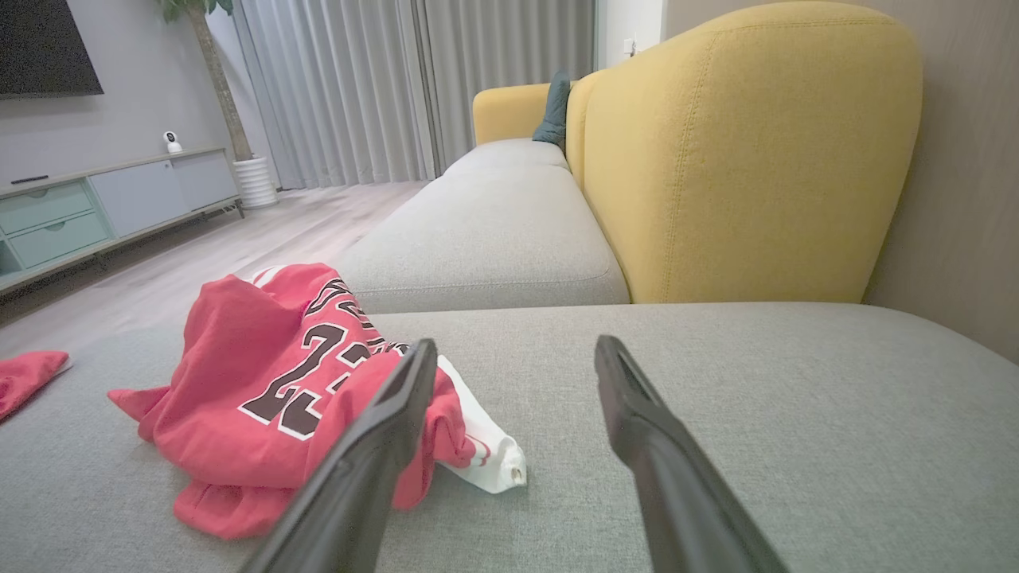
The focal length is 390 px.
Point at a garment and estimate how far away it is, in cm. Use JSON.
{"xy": [288, 363], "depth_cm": 27.7}
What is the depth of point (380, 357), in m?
0.253
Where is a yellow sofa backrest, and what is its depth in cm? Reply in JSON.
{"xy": [748, 130], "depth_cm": 44.5}
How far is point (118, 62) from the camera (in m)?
2.206
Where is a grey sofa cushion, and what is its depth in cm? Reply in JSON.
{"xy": [489, 243], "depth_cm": 70.9}
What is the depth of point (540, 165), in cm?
155.3
